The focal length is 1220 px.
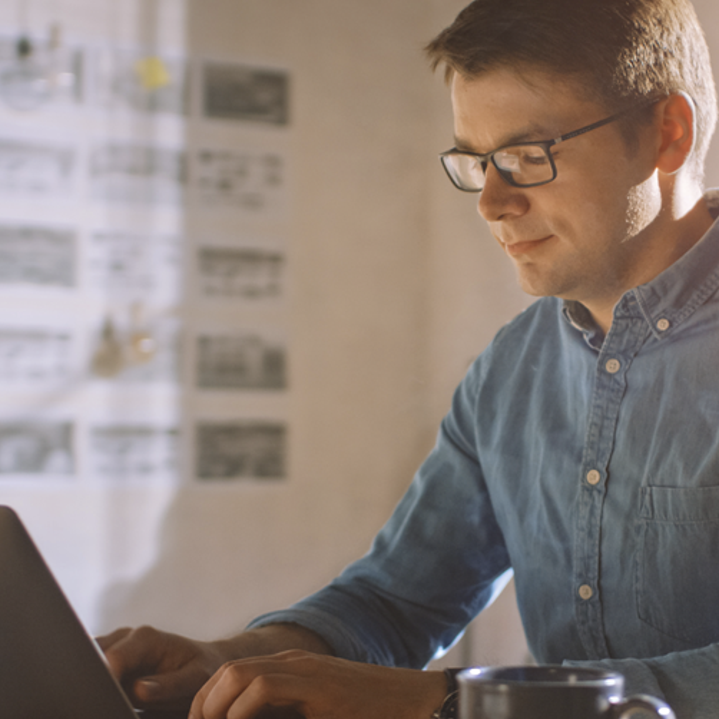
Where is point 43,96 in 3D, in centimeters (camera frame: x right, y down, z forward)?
(-86, -71, 332)

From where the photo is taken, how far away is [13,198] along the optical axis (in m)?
3.28

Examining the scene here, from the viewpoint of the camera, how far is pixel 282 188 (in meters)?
3.60

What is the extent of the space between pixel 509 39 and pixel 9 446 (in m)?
2.38

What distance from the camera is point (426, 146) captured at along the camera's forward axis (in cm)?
382

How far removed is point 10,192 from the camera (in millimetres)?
3276

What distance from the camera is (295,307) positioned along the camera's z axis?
360 centimetres

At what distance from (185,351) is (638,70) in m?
2.40

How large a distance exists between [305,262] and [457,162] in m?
2.40

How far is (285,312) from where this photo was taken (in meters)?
3.59

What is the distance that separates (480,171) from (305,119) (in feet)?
8.17

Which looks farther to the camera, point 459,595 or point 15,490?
point 15,490

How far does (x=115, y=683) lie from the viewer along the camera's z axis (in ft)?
2.21

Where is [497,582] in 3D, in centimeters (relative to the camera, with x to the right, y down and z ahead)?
(16, 25, 138)

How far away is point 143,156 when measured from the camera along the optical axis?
136 inches

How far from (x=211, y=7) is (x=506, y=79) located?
2.53 metres

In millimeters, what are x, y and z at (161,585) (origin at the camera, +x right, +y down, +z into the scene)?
(-550, 626, 3370)

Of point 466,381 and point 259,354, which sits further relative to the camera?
point 259,354

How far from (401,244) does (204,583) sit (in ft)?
3.90

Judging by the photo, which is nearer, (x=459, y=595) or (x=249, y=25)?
(x=459, y=595)

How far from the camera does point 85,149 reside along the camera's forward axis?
3.38 m
